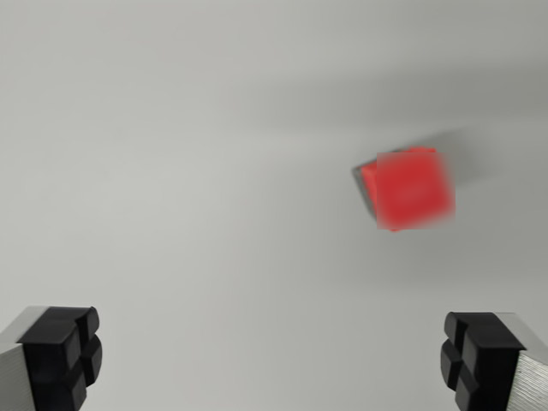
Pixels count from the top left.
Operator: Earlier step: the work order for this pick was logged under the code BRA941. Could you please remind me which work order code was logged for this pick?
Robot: It was BRA941.
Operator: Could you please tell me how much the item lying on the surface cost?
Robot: I'm sorry, but the photo doesn't show its price, so I can't tell.
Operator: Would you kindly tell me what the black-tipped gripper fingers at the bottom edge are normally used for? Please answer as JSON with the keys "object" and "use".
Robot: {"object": "gripper fingers", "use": "grasping and holding objects"}
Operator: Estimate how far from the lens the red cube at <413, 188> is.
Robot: 14.1 inches
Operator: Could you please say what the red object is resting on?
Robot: The red object is resting on a plain, pale grey surface.
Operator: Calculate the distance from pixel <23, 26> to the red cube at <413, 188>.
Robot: 16.6 inches
